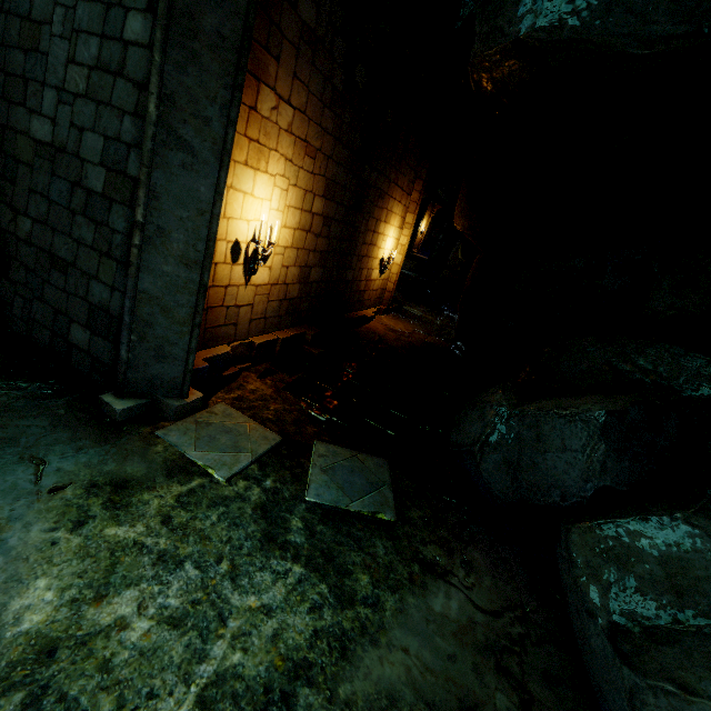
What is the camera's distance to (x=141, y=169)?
3576 millimetres

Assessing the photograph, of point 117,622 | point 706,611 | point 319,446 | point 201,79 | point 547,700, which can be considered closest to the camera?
point 117,622

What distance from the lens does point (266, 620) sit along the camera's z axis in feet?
9.17

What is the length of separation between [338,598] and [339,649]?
41cm

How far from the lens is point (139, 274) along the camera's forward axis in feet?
12.9

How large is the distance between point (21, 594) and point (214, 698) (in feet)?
4.88

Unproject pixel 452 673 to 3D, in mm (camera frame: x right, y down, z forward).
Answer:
(825, 2702, 3018)

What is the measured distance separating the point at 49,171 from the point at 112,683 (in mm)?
5564

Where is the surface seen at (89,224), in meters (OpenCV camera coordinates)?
(-3.31, -1.63, 4.43)

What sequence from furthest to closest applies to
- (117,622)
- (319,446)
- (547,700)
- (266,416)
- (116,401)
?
(266,416)
(319,446)
(116,401)
(547,700)
(117,622)

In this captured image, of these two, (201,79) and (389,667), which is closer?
(389,667)

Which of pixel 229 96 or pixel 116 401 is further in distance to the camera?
pixel 116 401

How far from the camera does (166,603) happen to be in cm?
265

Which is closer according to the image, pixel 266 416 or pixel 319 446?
pixel 319 446

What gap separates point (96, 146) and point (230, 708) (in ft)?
18.5

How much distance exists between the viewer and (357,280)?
988 cm

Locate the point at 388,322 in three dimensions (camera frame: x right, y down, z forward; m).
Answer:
(1.13, -1.13, 12.21)

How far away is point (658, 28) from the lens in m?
3.21

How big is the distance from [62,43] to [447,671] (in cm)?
783

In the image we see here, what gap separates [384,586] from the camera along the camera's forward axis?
351 centimetres

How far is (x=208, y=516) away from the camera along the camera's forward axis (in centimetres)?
343

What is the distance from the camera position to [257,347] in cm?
635

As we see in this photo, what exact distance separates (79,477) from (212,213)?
2.96 meters
